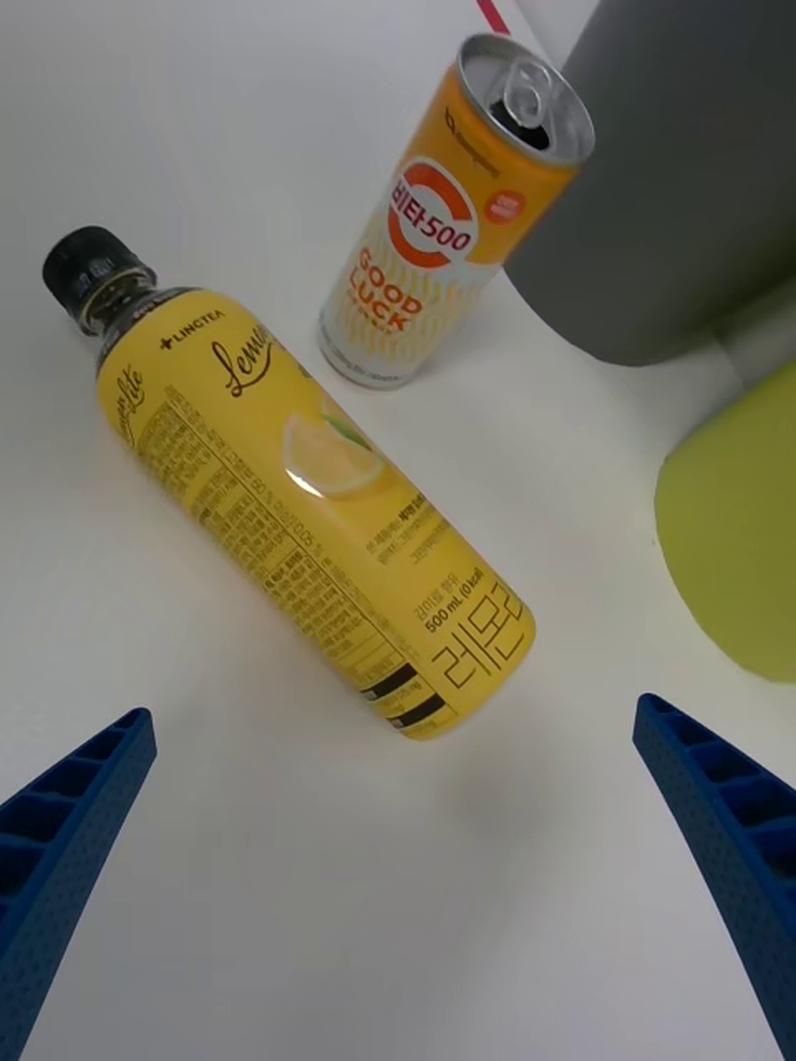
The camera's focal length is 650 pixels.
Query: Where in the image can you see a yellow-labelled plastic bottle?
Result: <299, 499>
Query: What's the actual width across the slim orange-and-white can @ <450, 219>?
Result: Just about 1.9 inches.
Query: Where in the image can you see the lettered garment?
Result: This photo doesn't show any lettered garment.
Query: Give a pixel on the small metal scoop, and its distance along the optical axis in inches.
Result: I'd need a view that shows the small metal scoop, and this one doesn't.
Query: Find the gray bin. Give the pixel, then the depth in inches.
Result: <680, 184>, 11.5 inches
